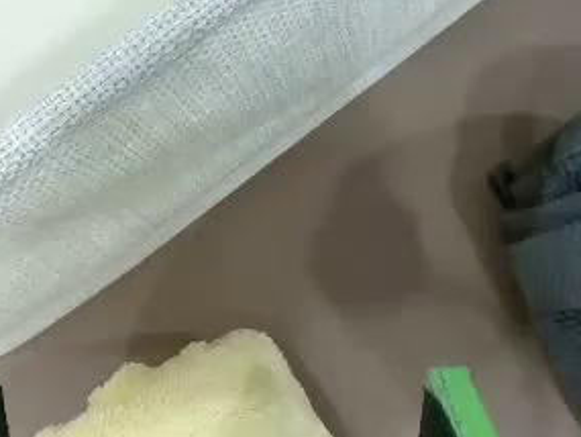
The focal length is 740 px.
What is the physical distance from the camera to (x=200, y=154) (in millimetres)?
173

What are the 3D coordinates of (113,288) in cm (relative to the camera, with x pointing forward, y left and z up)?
(24.2, 5.9, -2.4)

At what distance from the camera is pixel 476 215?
24.2 cm

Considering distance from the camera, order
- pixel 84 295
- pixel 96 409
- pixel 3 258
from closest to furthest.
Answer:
pixel 3 258
pixel 96 409
pixel 84 295

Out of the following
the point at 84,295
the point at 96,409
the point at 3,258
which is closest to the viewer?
the point at 3,258

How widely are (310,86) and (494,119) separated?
0.282 feet

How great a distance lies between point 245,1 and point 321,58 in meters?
0.06

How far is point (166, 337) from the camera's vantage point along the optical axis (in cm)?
24.1

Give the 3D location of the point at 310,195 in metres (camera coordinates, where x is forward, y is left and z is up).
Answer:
(0.243, -0.007, 0.008)

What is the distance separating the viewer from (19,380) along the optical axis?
0.788 feet

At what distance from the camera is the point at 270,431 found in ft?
0.57

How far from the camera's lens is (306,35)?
0.479 feet

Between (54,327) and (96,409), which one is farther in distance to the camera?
(54,327)

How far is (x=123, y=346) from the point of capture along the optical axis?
0.24 meters

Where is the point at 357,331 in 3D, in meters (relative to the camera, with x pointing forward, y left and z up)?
(0.240, -0.022, -0.037)

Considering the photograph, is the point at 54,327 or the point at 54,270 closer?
the point at 54,270

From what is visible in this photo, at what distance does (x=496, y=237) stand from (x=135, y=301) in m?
0.12

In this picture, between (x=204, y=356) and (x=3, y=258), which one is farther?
(x=204, y=356)

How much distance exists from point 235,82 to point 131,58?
0.04 meters

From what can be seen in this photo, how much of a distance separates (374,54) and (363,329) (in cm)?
9.0

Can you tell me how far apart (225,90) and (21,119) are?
0.150 ft

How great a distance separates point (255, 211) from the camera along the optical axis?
0.24 meters

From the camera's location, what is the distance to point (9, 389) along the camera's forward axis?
240 millimetres
